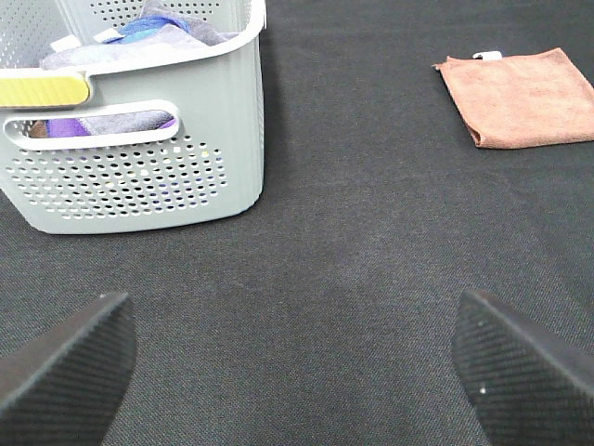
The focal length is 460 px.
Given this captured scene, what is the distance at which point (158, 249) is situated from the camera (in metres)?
0.416

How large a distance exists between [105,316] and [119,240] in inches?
13.73

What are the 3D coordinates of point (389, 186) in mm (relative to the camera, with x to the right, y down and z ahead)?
(94, -16, 459)

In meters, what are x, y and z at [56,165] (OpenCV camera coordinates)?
(-0.179, -0.028, 0.347)

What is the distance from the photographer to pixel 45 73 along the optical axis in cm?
28.0

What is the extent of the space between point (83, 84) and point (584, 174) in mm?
461

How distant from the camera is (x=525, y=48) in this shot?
0.605 m

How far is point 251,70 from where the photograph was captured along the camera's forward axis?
1.088 ft

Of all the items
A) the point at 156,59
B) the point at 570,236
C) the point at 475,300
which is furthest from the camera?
the point at 570,236

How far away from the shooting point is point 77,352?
8.7 centimetres

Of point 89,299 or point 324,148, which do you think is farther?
point 324,148

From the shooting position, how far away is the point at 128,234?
42.7cm

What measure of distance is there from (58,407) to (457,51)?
2.067 ft

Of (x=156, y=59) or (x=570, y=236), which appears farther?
(x=570, y=236)

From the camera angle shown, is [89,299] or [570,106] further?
[570,106]

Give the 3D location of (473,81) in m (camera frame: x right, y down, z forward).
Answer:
(0.213, -0.145, 0.552)

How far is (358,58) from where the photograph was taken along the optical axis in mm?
606

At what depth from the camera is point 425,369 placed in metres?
0.344

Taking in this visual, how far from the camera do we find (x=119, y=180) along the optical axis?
0.367 meters

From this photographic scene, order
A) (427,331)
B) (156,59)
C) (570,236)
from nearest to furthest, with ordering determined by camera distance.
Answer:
1. (156,59)
2. (427,331)
3. (570,236)

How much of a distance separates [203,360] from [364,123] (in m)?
0.309

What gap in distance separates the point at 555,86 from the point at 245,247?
409 millimetres

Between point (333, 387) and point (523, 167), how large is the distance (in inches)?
11.85
